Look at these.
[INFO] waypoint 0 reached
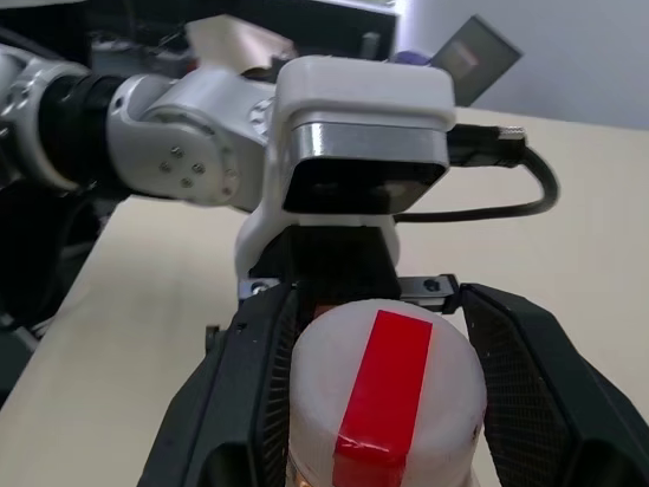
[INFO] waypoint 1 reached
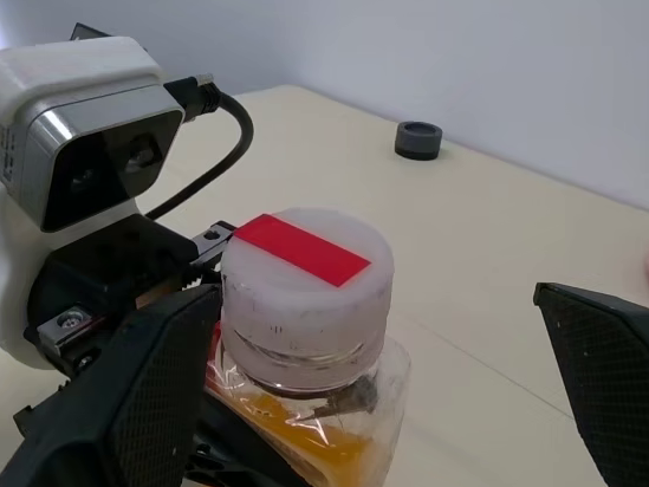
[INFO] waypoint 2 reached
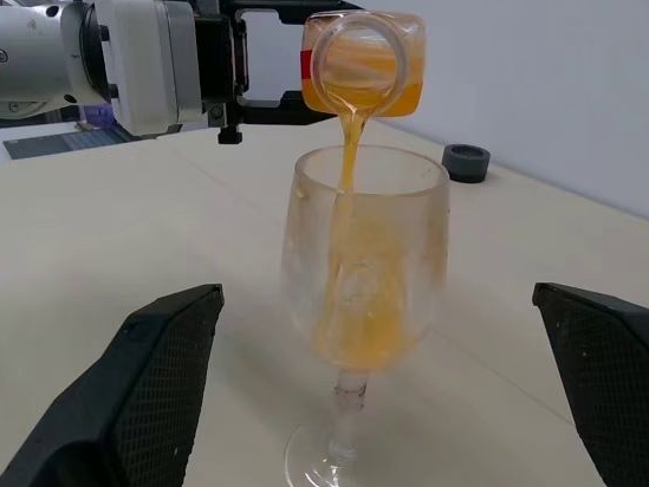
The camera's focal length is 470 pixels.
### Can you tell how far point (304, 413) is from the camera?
around 11.3 in

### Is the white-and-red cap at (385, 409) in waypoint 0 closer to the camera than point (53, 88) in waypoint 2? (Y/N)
Y

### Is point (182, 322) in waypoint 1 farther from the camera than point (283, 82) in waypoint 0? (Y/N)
N

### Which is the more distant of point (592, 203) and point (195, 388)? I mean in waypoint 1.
point (592, 203)

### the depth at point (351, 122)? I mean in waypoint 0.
around 4.4 in

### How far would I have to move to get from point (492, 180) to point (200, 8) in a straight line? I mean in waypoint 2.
around 20.2 in

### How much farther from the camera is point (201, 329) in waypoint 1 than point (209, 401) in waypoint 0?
0.9 in

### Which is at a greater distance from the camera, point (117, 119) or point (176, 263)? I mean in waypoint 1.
point (176, 263)

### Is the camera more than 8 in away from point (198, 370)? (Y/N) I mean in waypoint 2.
N

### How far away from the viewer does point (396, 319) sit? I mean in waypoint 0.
around 3.6 in

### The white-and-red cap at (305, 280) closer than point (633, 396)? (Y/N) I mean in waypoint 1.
N

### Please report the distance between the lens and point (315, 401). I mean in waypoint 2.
around 11.6 in

